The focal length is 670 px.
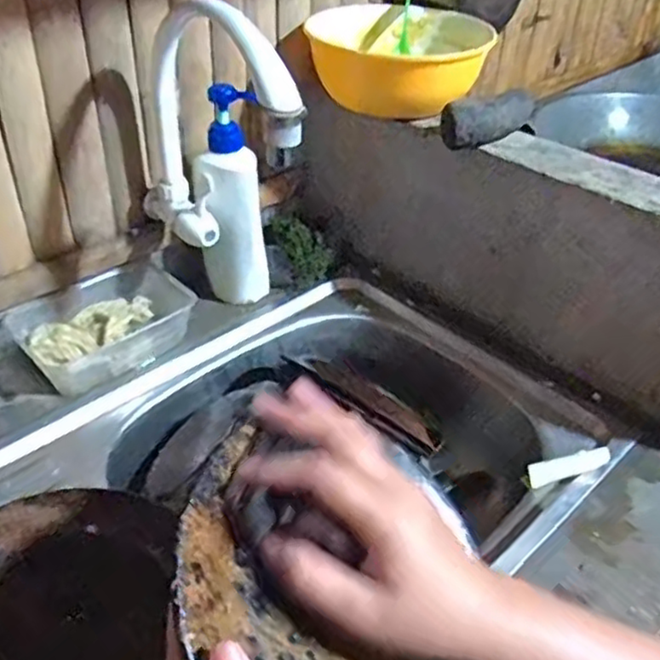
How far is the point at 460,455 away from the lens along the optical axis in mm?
770

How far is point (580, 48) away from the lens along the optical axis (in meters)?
1.30

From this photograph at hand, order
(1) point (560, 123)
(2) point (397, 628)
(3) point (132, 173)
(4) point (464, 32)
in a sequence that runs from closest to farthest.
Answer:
(2) point (397, 628)
(3) point (132, 173)
(4) point (464, 32)
(1) point (560, 123)

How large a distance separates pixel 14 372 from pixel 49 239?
13.8 centimetres

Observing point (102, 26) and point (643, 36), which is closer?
point (102, 26)

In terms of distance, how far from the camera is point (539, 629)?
33.0 cm

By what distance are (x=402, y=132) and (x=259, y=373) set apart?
12.44 inches

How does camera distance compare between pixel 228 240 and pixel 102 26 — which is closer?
pixel 102 26

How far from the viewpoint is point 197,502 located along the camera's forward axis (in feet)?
1.01

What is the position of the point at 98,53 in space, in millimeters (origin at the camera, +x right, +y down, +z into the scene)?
(-219, -261, 627)

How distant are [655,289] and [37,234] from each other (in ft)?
1.96

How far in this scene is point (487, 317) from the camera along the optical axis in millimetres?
769

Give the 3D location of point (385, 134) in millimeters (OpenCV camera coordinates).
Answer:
(64, -225, 774)

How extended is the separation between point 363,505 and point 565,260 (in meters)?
0.45

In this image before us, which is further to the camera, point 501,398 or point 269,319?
point 269,319

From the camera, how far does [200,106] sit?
71.7 centimetres

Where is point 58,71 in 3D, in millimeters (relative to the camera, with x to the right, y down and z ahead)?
(-250, -238, 609)

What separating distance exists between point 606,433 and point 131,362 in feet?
1.57

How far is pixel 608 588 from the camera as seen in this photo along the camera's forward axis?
1.711ft

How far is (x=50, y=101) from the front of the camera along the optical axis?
0.62m

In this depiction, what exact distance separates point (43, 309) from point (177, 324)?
0.14 m

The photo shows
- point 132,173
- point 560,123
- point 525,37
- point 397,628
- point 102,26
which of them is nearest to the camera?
point 397,628

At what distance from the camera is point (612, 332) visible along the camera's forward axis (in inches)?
26.52
